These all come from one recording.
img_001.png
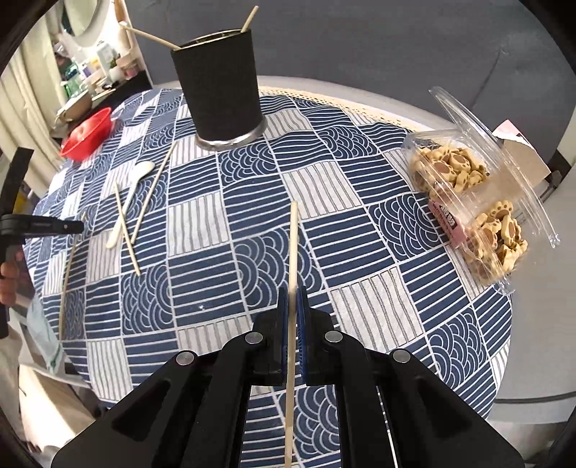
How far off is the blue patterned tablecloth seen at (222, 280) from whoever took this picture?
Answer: about 0.201 m
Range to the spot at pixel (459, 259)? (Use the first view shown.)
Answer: about 0.195 m
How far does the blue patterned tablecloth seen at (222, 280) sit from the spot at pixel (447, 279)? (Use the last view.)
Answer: about 0.232 m
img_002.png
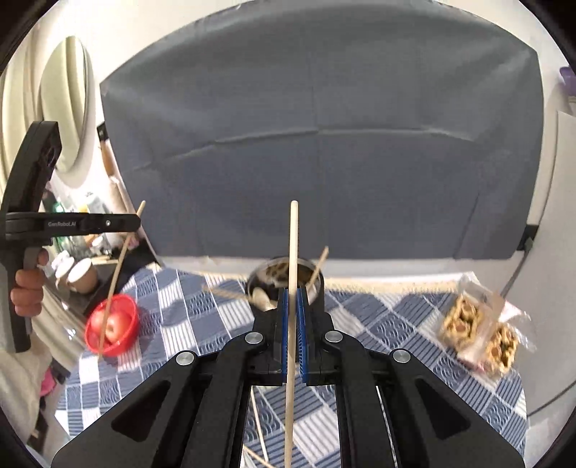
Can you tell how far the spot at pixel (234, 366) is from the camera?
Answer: about 0.060 m
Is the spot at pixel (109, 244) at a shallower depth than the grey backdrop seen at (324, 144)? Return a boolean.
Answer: false
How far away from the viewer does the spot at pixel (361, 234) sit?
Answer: about 0.480 m
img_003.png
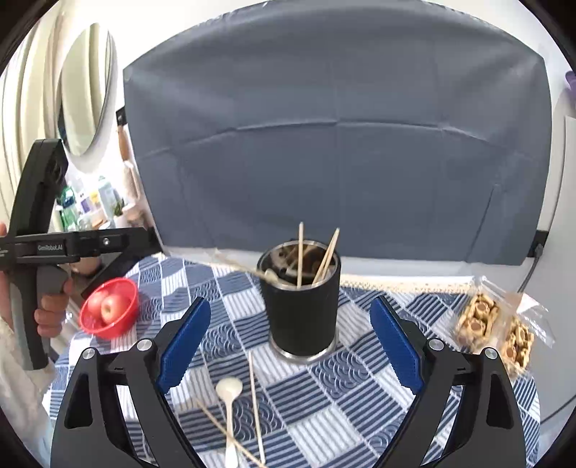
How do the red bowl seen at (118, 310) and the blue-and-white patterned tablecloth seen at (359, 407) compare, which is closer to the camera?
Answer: the blue-and-white patterned tablecloth
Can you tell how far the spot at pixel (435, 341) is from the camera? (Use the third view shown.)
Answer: about 0.066 m
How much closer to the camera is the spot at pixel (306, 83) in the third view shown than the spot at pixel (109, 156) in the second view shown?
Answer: 0.135 m
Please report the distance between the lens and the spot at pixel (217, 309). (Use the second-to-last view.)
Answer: about 0.463 m
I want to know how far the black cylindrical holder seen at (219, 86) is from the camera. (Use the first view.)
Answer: about 0.212 m
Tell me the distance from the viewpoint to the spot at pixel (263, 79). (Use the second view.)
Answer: about 0.328 m
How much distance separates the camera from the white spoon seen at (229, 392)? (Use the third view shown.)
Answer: about 0.261 m
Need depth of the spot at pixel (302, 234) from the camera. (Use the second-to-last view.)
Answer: about 0.511 m
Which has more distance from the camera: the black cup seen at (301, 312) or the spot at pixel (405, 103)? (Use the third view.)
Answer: the spot at pixel (405, 103)
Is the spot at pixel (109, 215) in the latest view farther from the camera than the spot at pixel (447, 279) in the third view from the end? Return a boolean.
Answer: true
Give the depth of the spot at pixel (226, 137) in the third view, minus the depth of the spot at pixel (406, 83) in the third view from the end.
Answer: 0.133 m
